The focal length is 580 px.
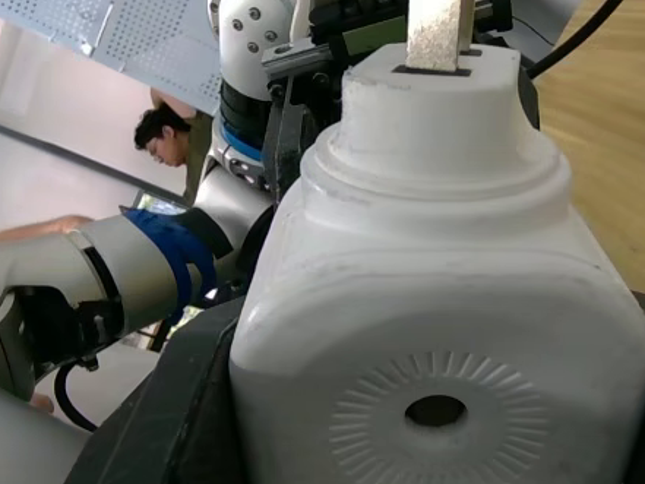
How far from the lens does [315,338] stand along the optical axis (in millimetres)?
68

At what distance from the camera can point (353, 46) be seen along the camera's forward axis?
0.584 feet

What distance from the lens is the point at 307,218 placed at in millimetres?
78

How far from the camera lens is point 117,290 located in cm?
30.2

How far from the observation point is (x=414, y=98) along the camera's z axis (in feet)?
0.22

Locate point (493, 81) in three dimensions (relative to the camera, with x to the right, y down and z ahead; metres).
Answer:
(0.021, -0.020, 0.068)

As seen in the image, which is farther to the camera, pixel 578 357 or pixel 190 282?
pixel 190 282

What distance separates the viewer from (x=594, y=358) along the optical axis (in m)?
0.07

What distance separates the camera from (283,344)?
0.07m

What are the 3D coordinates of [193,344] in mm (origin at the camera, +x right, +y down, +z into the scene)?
(-18, 14, 80)

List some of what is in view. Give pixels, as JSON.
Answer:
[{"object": "person", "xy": [171, 133]}]

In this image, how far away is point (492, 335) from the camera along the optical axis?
0.07 metres

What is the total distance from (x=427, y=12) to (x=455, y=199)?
1.11 inches

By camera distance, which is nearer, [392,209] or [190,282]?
[392,209]

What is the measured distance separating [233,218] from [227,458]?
0.28 meters

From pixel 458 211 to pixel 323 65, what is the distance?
0.14 meters

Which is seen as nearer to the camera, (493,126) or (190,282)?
(493,126)
